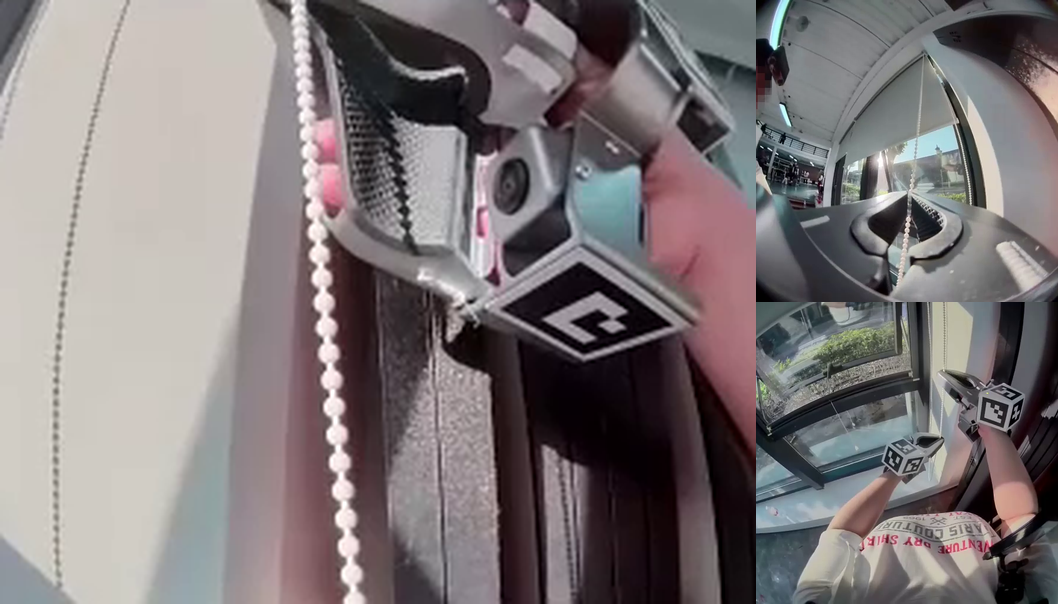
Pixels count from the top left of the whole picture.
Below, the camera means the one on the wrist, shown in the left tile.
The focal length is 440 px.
what depth is point [468, 354] at
Reply in plain English. Answer: The camera is separated from point [468, 354] by 24.6 cm.
From where this photo was taken, how far away is point [472, 260]? Reply in plain English. Answer: Seen from the camera, point [472, 260] lies at a depth of 17.1 cm.
Would point [598, 181] be farther from the viewpoint than point [74, 267]? True or false? Answer: False
Find the distance between point [263, 310] and the camera. Reply in plain English. Answer: Point [263, 310] lies at roughly 22.0 cm from the camera.
Along the viewing direction, how far away is point [604, 387]? Reply in plain English. Answer: The distance from the camera to point [604, 387] is 32.3 cm.
